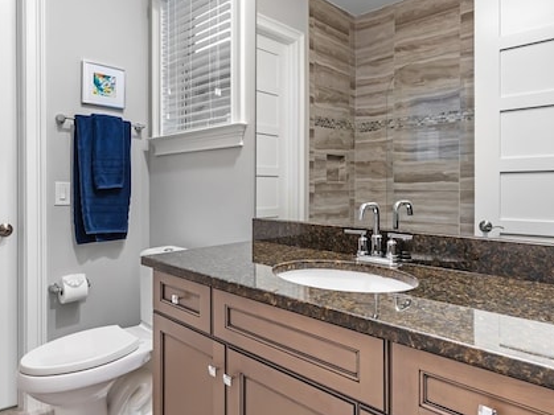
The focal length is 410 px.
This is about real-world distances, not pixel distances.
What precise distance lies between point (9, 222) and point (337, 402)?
6.29 feet

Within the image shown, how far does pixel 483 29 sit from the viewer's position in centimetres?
122

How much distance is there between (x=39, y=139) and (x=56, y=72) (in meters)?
0.38

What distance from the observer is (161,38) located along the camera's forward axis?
2.39 m

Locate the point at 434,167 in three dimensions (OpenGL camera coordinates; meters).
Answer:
(0.50, 0.13, -1.34)

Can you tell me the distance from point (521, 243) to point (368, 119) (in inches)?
25.2

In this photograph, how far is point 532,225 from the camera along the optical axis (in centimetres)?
116

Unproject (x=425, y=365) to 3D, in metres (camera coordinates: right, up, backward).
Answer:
(0.25, -0.27, -0.73)

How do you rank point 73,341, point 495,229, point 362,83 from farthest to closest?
point 73,341, point 362,83, point 495,229

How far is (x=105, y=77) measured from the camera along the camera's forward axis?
225 centimetres

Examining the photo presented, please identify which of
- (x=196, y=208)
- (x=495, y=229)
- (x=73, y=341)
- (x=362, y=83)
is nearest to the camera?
(x=495, y=229)

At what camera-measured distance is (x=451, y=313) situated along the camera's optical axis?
2.72ft

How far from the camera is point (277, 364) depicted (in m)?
0.99

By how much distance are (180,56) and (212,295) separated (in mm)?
1591

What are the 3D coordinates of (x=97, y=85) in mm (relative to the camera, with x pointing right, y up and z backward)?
(-1009, 685, -2221)

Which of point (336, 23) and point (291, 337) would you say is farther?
point (336, 23)

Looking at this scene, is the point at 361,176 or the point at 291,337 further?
the point at 361,176

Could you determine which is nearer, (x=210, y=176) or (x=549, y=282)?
(x=549, y=282)

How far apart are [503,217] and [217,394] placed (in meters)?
0.94

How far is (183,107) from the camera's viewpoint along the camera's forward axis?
7.39ft

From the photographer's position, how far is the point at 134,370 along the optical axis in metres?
1.84

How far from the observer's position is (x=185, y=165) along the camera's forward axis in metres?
2.24

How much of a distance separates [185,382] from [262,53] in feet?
4.49
